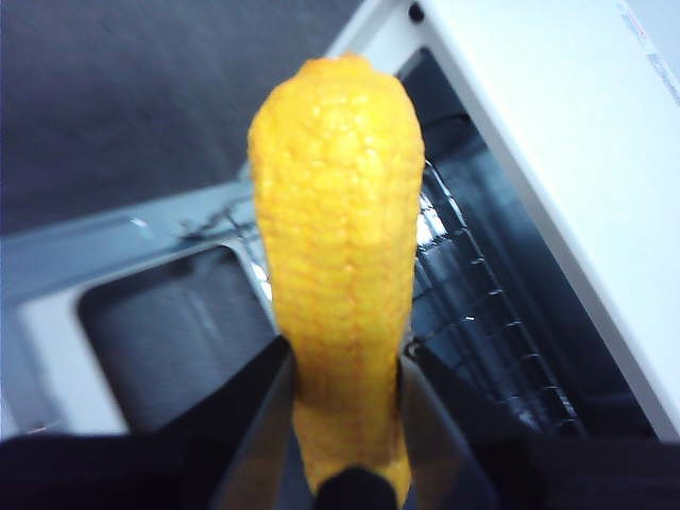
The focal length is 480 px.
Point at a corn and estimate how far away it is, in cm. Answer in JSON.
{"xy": [335, 235], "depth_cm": 9.6}
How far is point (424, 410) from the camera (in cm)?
9.2
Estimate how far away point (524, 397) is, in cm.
38.0
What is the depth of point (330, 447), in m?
0.12
